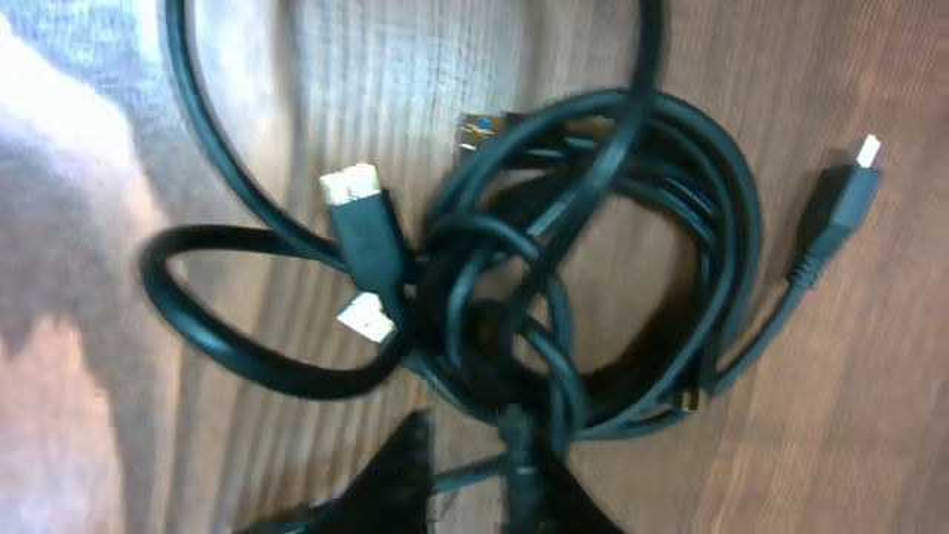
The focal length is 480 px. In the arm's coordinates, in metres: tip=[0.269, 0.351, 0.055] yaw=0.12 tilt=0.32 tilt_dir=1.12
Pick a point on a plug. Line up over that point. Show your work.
Plug: at (845, 192)
Where the gripper would land: (450, 373)
Offset right in the image ~ 0.140 m
Offset up in the image ~ 0.048 m
Image right, in the arm's axes = (cos(yaw), sin(yaw)) = (cos(0.12), sin(0.12)) = (0.993, 0.120)
Image up, in the arm's axes = (-sin(yaw), cos(yaw)) = (-0.120, 0.993)
Move = offset right * image right + offset up * image up = 0.140 * (0.993, 0.120) + 0.048 * (-0.120, 0.993) = (0.133, 0.064) m
New position = tip + move = (0.269, 0.351) + (0.133, 0.064) = (0.402, 0.415) m
Length of the move = sqrt(0.133**2 + 0.064**2) = 0.148 m
Lined up to begin with (within 0.02 m)? 0.148 >= 0.02, so no
